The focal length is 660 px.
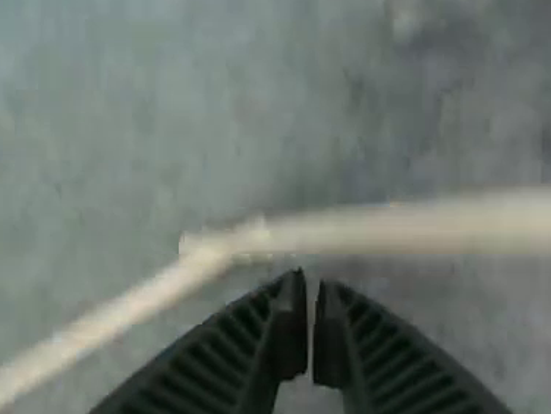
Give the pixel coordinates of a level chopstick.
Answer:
[504,220]

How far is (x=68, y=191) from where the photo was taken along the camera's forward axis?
0.243m

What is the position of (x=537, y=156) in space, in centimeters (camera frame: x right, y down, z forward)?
(8.0, -1.5, 19.6)

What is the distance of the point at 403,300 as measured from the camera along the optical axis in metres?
0.193

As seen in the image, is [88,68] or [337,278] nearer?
[337,278]

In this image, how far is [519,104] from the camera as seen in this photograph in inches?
8.01

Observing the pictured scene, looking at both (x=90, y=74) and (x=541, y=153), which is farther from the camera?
(x=90, y=74)

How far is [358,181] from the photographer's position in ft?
0.694

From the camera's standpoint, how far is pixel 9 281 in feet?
0.772

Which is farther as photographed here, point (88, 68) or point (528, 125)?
point (88, 68)

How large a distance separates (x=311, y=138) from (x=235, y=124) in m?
0.029

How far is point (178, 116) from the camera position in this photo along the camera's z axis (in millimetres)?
242

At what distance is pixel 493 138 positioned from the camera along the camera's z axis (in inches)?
7.97

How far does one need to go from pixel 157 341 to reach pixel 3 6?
0.550 ft

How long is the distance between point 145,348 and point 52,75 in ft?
0.390

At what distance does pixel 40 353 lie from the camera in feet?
0.728

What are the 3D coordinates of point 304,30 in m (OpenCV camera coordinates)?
(0.010, -0.065, 0.241)

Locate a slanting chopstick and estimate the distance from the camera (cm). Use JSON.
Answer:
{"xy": [37, 358], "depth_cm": 22.1}

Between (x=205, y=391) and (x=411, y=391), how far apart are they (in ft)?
0.096
